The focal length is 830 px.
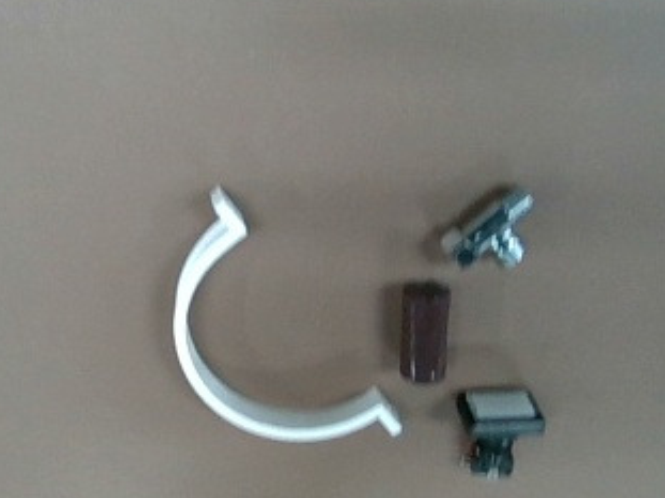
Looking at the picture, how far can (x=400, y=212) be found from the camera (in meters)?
0.524

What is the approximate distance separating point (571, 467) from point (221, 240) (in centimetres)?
30.6

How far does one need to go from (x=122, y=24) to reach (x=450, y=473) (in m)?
0.375

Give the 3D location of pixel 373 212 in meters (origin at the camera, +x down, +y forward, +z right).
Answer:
(-0.023, 0.522, 0.024)

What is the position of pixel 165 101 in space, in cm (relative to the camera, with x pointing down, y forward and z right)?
(-8.7, 48.0, -9.9)

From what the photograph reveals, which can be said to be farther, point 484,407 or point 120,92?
point 484,407

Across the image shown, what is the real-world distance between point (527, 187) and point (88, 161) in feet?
0.885

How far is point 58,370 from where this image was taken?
0.529 m

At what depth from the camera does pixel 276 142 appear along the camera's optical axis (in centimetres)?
49.8

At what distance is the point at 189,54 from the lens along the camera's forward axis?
0.473 metres

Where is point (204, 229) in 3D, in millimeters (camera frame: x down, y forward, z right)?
(-12, 510, -80)

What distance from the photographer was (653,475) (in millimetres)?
621

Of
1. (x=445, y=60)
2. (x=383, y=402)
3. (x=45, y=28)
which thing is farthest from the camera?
(x=383, y=402)

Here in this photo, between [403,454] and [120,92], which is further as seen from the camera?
[403,454]

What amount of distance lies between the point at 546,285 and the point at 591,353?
0.063 m

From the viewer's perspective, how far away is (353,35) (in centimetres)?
48.3

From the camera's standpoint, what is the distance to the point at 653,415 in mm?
602

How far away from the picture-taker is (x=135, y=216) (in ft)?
1.644

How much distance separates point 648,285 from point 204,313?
290 millimetres

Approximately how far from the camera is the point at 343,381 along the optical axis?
56.0cm

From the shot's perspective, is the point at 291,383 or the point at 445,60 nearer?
the point at 445,60

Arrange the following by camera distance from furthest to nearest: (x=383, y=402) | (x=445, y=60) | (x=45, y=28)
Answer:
(x=383, y=402) → (x=445, y=60) → (x=45, y=28)

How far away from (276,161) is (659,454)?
34.9 centimetres
